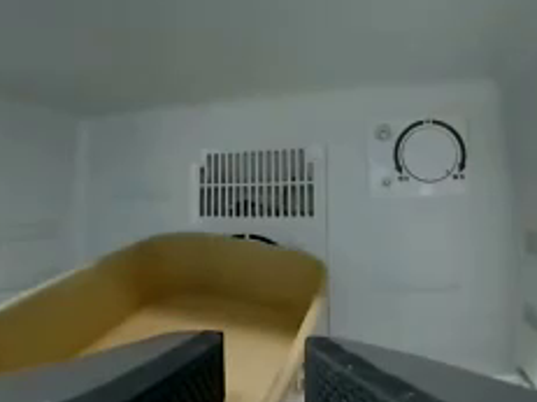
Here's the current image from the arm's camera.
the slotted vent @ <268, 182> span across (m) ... 0.050
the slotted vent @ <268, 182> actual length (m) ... 0.089
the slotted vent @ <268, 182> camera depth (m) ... 0.253
